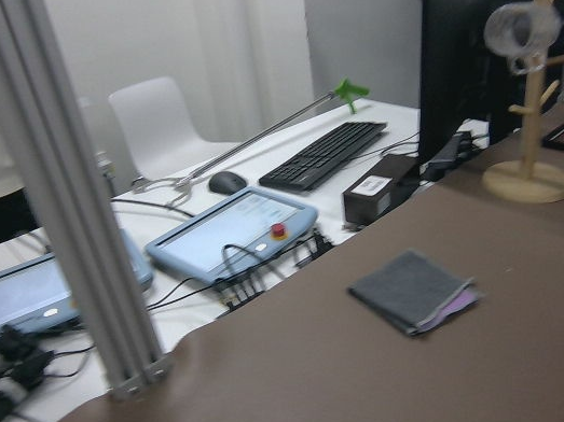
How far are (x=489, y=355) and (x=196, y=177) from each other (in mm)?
913

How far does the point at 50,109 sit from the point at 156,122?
6.013 ft

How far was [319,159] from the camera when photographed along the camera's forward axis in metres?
1.277

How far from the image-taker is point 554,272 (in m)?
0.662

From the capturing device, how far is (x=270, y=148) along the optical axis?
1.452 metres

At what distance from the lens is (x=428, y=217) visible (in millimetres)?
820

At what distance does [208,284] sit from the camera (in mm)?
856

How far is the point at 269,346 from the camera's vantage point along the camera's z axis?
608 millimetres

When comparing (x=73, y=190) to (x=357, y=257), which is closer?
(x=73, y=190)

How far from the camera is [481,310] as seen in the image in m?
0.616

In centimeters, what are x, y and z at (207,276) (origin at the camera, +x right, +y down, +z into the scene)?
(-12.6, 11.1, 86.6)

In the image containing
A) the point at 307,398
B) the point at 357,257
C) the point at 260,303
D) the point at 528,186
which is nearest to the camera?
the point at 307,398

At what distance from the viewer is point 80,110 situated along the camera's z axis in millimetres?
433

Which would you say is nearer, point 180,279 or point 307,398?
point 307,398

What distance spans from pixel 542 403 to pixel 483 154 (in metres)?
0.624

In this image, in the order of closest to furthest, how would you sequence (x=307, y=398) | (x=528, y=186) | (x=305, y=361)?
(x=307, y=398) < (x=305, y=361) < (x=528, y=186)

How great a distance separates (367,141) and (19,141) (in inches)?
41.56

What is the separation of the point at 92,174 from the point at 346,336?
343 mm

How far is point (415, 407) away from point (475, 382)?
0.072 meters

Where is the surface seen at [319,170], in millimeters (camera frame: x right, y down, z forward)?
(93, -99, 1223)

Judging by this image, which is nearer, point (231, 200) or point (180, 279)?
point (180, 279)

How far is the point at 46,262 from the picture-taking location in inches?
39.44

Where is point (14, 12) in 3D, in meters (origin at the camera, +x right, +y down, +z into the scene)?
(-0.203, -0.152, 0.386)
